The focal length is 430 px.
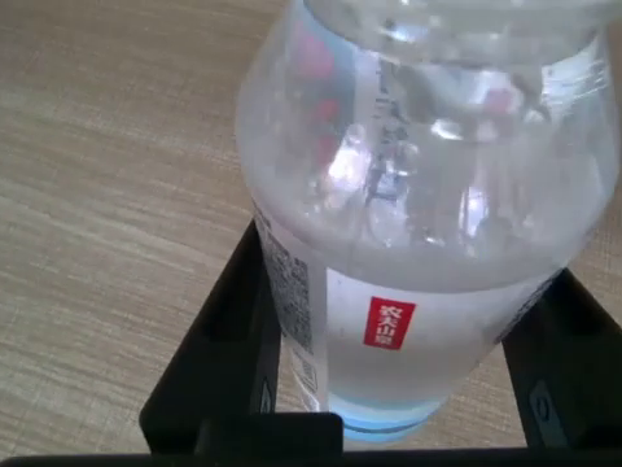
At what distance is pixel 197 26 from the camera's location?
0.971ft

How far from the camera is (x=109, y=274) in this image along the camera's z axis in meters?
0.232

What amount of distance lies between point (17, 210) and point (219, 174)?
11.1 centimetres

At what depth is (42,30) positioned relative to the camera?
293mm

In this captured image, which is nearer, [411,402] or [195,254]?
[411,402]

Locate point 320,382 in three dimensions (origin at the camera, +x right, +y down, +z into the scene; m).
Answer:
(0.003, 0.037, 0.106)

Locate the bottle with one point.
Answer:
(429, 222)

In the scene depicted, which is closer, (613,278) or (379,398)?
(379,398)

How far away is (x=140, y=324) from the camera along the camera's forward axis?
22.2 cm

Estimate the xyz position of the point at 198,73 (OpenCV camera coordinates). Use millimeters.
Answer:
(-72, -105, 281)

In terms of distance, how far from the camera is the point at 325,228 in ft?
0.208

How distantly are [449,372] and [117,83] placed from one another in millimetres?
272

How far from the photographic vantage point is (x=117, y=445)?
19.9 centimetres

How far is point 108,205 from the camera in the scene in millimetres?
247

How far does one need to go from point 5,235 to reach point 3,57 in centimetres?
12.6

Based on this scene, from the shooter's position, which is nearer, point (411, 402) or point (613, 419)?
point (613, 419)

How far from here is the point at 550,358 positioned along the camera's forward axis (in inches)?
3.05

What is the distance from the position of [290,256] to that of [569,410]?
2.15 inches
